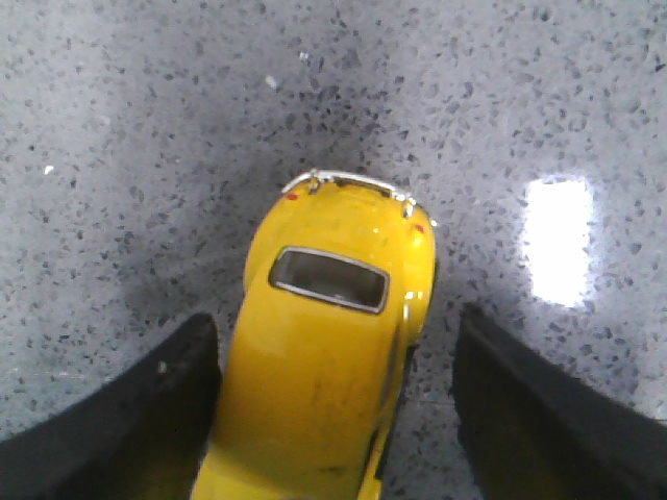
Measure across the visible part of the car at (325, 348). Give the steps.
Actual size ≈ 3.9 cm
Edges: (236, 327), (404, 367)
Size in the image = √((404 − 236)² + (367 − 327)²) = 173 px
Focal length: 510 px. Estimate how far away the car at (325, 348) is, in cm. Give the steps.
Distance from the camera = focal length × actual size / size in the image = 510 × 3.9 / 173 = 11.5 cm
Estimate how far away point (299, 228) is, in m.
0.117
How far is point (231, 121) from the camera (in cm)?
14.4
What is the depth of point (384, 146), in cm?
13.8
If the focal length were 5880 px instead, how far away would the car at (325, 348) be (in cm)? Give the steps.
Distance from the camera = focal length × actual size / size in the image = 5880 × 3.9 / 173 = 132.6 cm
